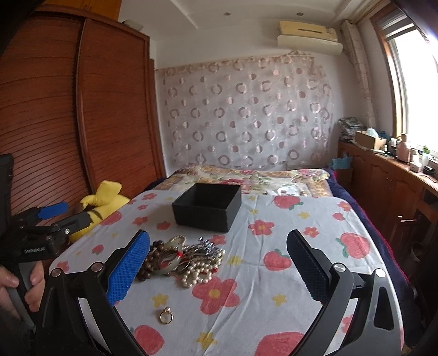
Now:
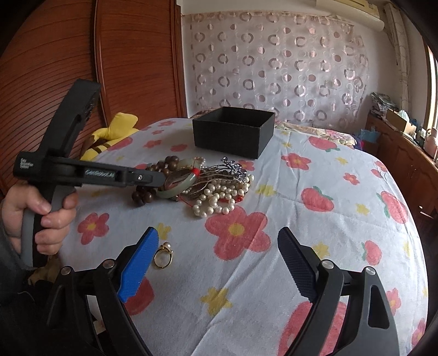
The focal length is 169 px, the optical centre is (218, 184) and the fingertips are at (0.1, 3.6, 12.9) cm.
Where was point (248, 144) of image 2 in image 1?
[219, 222]
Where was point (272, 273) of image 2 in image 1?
[242, 320]
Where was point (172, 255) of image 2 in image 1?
[172, 314]
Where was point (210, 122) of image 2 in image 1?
[186, 207]
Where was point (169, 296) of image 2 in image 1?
[174, 341]
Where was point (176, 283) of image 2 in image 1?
[178, 332]
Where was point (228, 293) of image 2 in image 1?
[213, 335]
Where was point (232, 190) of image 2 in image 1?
[209, 265]
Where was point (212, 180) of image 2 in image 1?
[193, 259]
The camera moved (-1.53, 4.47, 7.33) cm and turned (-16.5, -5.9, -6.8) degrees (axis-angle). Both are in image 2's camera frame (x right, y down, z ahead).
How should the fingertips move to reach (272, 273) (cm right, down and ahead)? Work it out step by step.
Same point in image 1: (242, 320)
Lens distortion: too large to triangulate
Estimated depth ≈ 12.6 cm
Right of the camera ≈ 4.7 cm
Down from the camera ≈ 7.7 cm
Offset = (right, down, depth) − fingertips = (4.7, 7.7, 12.6) − (0.1, 3.6, 12.9) = (4.6, 4.1, -0.3) cm
Between the fingers? no
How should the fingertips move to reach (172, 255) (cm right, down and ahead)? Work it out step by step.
Same point in image 1: (172, 314)
Lens distortion: too large to triangulate
Estimated depth ≈ 14.5 cm
Right of the camera ≈ -4.3 cm
Down from the camera ≈ 6.6 cm
Offset = (right, down, depth) − fingertips = (-4.3, 6.6, 14.5) − (0.1, 3.6, 12.9) = (-4.4, 3.0, 1.6) cm
Between the fingers? no
